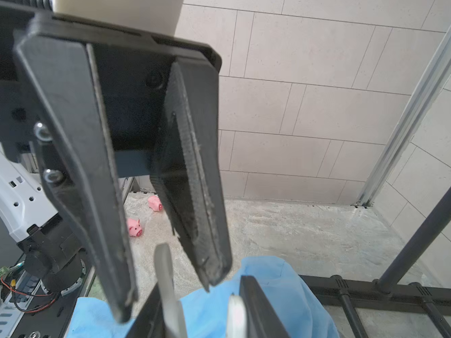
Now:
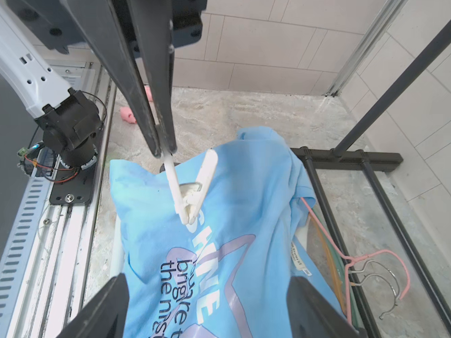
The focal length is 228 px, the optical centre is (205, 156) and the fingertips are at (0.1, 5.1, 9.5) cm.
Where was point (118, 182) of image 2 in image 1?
[74, 335]
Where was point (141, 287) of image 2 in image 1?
out of view
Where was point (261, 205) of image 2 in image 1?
out of view
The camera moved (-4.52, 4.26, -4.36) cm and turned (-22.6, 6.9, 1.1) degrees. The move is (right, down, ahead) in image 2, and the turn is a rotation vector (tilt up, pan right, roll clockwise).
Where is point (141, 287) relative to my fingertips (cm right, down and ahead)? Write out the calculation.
In image 1: out of view, so can't triangulate
Estimated depth ≈ 25.8 cm
Right of the camera ≈ -7.2 cm
Down from the camera ≈ 13.8 cm
Offset = (right, down, depth) - fingertips = (-7.2, 13.8, 25.8) - (0.1, 5.1, 9.5) = (-7.3, 8.7, 16.3) cm
Would the fingertips close on that exact spot? no
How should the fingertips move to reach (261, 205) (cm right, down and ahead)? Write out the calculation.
In image 1: out of view, so can't triangulate
Estimated depth ≈ 31.7 cm
Right of the camera ≈ 7.8 cm
Down from the camera ≈ 6.4 cm
Offset = (right, down, depth) - fingertips = (7.8, 6.4, 31.7) - (0.1, 5.1, 9.5) = (7.7, 1.3, 22.2) cm
Would the fingertips close on that exact spot? no
